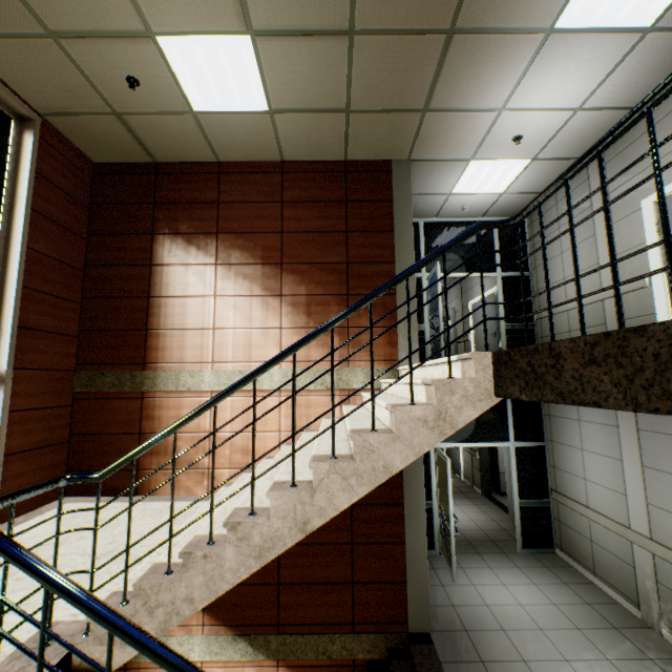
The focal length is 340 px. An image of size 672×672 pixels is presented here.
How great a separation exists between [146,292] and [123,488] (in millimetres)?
2831

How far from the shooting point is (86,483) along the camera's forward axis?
15.5 feet

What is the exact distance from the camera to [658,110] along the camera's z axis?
14.2ft

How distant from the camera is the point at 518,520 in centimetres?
651

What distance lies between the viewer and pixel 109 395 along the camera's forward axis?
4.89 metres

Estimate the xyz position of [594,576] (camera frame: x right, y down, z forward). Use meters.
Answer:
(4.22, 3.93, 5.48)

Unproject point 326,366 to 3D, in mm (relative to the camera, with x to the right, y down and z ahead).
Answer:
(-147, 456, 4941)

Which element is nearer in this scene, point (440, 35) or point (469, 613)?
point (440, 35)

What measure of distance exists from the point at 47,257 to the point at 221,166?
9.01 feet

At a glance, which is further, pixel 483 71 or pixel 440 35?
pixel 483 71

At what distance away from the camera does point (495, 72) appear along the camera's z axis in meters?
3.85

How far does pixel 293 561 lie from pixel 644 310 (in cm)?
588

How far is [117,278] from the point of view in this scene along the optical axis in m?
5.11

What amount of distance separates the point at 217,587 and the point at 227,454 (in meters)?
2.83

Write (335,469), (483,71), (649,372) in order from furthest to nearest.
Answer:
(483,71), (335,469), (649,372)

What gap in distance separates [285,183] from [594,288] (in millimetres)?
5249

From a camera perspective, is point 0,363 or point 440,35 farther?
point 0,363

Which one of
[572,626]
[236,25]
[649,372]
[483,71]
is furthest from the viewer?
[572,626]

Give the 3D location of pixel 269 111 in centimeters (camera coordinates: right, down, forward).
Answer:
(-87, -292, 438)

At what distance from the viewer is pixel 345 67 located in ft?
12.3

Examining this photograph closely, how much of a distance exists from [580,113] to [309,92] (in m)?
3.59

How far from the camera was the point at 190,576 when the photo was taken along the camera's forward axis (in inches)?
82.0

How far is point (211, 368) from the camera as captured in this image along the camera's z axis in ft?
16.2
